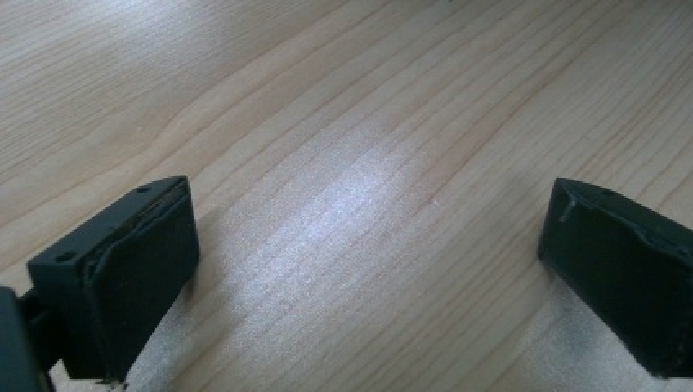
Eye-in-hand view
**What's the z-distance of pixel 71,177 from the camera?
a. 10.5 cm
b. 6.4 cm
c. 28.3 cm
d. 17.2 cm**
a

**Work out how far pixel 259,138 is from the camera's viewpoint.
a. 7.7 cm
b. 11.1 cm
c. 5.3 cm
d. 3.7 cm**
b

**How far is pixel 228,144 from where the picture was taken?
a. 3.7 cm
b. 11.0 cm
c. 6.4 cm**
b

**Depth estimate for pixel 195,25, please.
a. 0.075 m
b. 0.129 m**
b

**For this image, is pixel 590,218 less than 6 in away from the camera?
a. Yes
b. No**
a

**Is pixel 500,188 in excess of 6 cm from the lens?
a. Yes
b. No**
a

